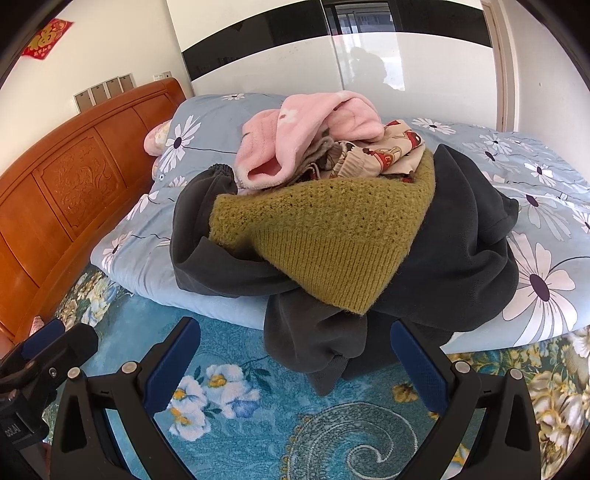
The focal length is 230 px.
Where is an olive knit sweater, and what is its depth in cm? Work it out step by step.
Pixel: (332, 236)
Endpoints: (317, 180), (346, 310)
Span in pixels = sqrt((346 - 317)^2 + (310 - 180)^2) = 133 px
True span: about 12.4 cm
Depth = focal length * true span / span in pixels = 230 * 12.4 / 133 = 21.4 cm
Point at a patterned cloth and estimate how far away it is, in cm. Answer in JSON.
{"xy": [383, 158], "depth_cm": 23.3}
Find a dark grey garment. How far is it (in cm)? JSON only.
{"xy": [460, 258], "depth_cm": 19.4}
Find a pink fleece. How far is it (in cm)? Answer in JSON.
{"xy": [295, 136], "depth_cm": 20.9}
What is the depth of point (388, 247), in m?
0.191
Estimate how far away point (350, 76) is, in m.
0.988
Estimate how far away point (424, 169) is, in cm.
23.5
